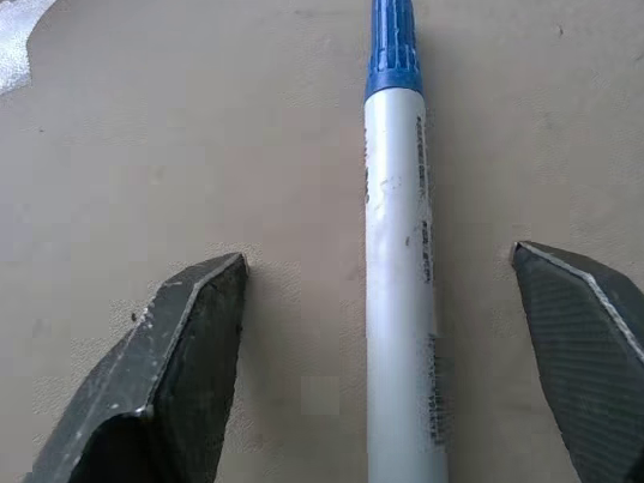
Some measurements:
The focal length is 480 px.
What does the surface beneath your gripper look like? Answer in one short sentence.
It is a flat, plain greyish-beige surface with some small specks and marks.
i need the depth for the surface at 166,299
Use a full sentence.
From the viewpoint of this photo, the surface at 166,299 is 7.4 cm away.
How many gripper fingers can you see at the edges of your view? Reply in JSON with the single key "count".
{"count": 2}
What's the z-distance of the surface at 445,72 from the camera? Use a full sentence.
By my estimate, the surface at 445,72 is 12.3 cm from the camera.
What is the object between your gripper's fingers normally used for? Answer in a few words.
Writing or drawing.
